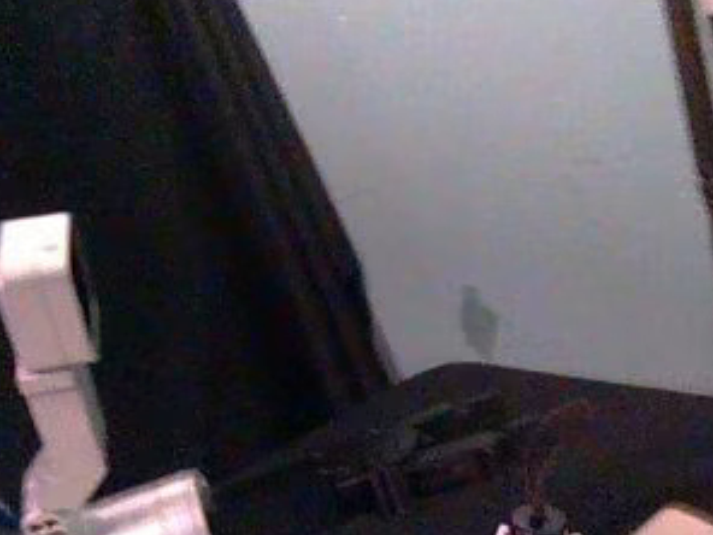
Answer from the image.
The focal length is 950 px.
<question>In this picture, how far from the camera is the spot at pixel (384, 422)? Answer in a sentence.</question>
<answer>The distance between the lens and the spot at pixel (384, 422) is 87.8cm.</answer>
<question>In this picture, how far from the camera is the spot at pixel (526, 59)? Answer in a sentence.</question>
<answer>The distance between the lens and the spot at pixel (526, 59) is 70.4cm.</answer>
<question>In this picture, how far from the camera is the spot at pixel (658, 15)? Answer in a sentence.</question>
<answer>The distance between the lens and the spot at pixel (658, 15) is 58.2cm.</answer>
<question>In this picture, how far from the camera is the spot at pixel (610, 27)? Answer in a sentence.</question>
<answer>The distance between the lens and the spot at pixel (610, 27) is 62.1cm.</answer>
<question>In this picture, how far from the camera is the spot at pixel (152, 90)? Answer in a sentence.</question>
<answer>The distance between the lens and the spot at pixel (152, 90) is 101.8cm.</answer>
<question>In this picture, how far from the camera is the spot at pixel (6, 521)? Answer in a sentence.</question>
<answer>The distance between the lens and the spot at pixel (6, 521) is 43.0cm.</answer>
